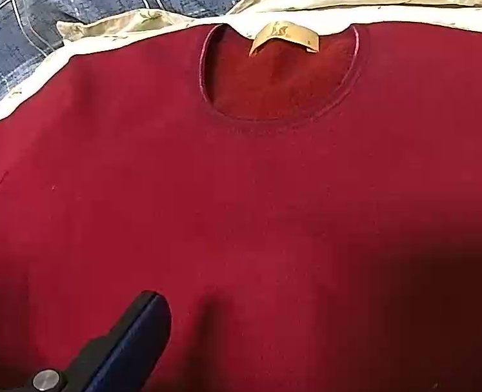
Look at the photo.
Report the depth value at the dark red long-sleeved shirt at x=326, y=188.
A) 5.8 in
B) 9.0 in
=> A
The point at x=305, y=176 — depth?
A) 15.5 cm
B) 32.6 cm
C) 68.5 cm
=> A
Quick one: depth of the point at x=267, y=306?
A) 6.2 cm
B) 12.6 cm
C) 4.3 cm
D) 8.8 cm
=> B
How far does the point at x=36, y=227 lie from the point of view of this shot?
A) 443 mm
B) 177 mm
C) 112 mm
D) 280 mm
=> B
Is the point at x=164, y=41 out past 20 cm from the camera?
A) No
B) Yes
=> B
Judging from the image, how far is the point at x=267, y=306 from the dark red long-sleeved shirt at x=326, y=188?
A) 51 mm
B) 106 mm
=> A
